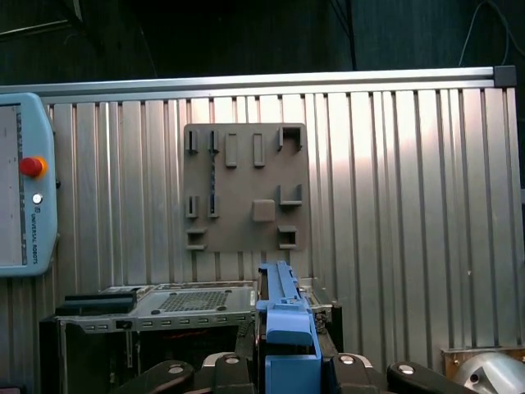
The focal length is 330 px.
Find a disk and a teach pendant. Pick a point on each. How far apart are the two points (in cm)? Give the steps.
Disk: at (284, 315), depth ≈ 12.9 cm
Teach pendant: at (25, 188), depth ≈ 51.0 cm
Offset across the image ≈ 39.1 cm
Depth offset = 51.0 − 12.9 = 38.1 cm
Straight-line distance = √(offset across the image² + depth offset²) = √(39.1² + 38.1²) = 54.6 cm
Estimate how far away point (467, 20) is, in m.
1.380
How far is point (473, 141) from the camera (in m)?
0.563
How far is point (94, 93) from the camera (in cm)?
55.5
